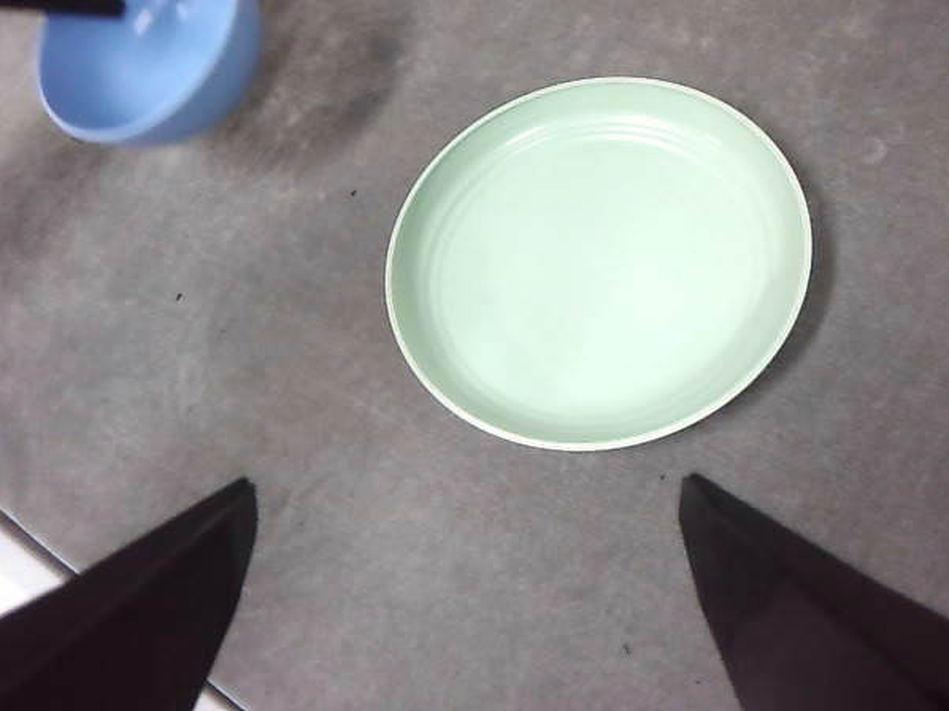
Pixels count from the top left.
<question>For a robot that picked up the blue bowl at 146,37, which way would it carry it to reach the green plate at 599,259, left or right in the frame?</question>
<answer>right</answer>
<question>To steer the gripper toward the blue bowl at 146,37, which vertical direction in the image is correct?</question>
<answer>up</answer>
